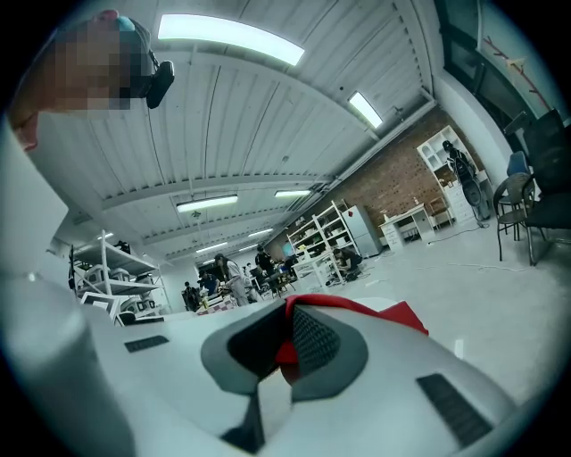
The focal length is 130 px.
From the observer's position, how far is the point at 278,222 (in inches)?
218.72

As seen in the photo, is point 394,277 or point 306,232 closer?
point 394,277

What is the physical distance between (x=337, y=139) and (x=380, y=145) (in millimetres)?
1233

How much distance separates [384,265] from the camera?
241.9cm

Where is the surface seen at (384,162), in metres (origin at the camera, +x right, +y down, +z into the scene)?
(2.621, -1.893, 2.986)

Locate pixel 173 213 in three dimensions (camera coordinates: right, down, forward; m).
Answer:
(-2.690, -0.408, 2.586)

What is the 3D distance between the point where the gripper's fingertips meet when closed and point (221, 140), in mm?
2336

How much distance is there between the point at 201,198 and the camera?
2.62m

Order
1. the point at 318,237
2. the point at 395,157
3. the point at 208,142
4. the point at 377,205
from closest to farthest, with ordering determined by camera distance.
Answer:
the point at 208,142 < the point at 395,157 < the point at 377,205 < the point at 318,237

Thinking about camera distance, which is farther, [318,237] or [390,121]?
[318,237]

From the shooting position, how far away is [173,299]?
12.610 ft

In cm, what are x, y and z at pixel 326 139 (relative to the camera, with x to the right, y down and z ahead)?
(82.7, -199.9, 255.3)

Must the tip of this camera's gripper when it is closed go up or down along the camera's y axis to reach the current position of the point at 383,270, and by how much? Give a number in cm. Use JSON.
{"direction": "down", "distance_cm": 70.6}

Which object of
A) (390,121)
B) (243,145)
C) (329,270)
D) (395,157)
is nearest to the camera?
(243,145)

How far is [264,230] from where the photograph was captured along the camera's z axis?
539.3 cm

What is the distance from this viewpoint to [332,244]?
4.61 m

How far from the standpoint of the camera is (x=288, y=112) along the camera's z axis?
1.65m

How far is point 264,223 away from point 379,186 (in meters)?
4.17

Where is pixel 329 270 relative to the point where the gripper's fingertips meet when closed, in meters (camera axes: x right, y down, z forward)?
(1.367, 1.224, 4.115)

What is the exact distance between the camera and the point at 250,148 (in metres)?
2.07

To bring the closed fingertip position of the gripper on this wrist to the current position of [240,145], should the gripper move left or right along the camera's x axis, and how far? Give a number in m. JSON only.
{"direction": "left", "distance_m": 0.775}

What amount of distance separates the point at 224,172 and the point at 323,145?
222.2 cm

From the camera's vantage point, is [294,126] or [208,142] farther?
[294,126]

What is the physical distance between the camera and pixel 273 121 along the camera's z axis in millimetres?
1739

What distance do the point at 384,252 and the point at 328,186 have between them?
104.15 inches

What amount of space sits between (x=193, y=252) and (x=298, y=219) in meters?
4.31

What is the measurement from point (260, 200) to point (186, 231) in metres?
2.41
